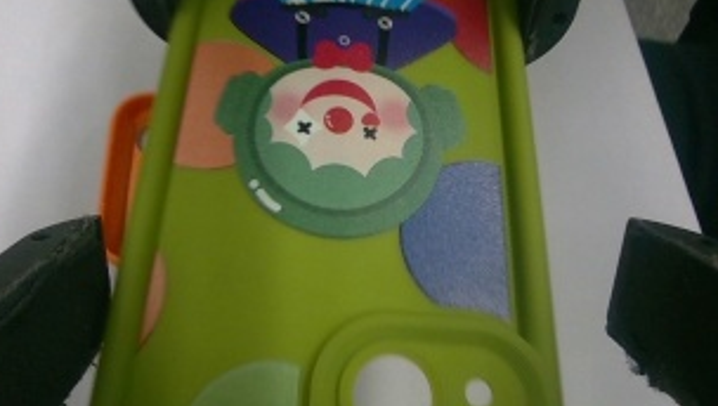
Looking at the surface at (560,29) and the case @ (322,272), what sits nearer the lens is the case @ (322,272).
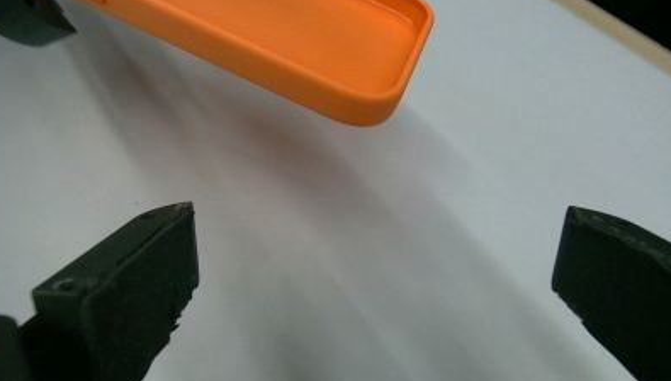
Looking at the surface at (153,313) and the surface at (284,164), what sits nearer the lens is the surface at (153,313).
